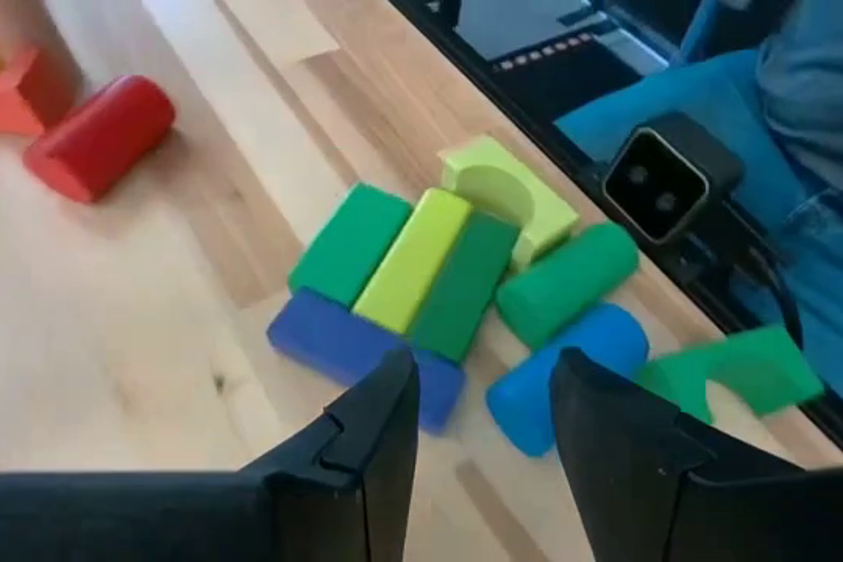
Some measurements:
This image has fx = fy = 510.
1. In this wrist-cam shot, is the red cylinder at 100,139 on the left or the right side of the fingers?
left
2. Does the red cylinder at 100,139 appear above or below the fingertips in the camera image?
above
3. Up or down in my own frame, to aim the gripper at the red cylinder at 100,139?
up
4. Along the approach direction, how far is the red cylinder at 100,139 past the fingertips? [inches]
5.0
